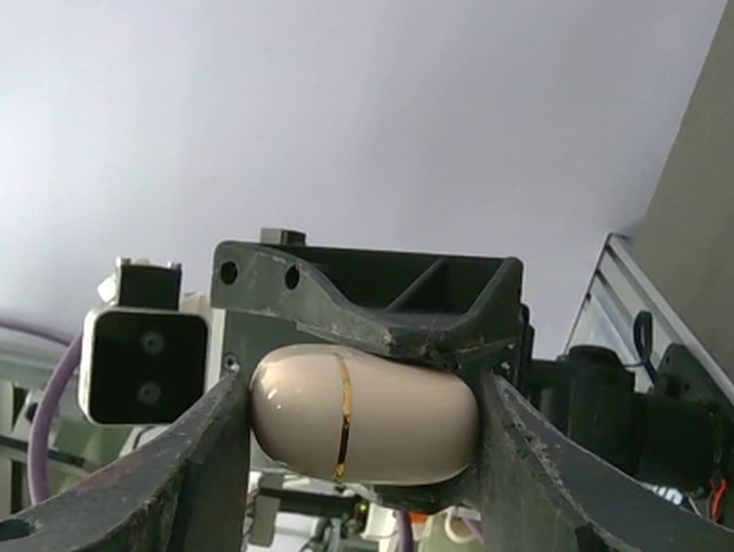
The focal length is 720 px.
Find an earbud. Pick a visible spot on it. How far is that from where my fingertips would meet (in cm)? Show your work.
Where the fingertips would meet: at (370, 388), depth ~ 14.9 cm
Earbud: at (338, 414), depth ~ 12.6 cm
Ahead = object depth - fingertip depth = 12.6 - 14.9 = -2.3 cm
Right of the fingertips ~ -0.5 cm
Down from the fingertips ~ 0.1 cm
Total distance = sqrt(ahead**2 + right**2 + down**2) = sqrt((-2.3)**2 + (-0.5)**2 + 0.1**2) = 2.4 cm
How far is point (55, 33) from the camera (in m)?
0.669
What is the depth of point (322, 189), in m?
0.735
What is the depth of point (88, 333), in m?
0.251
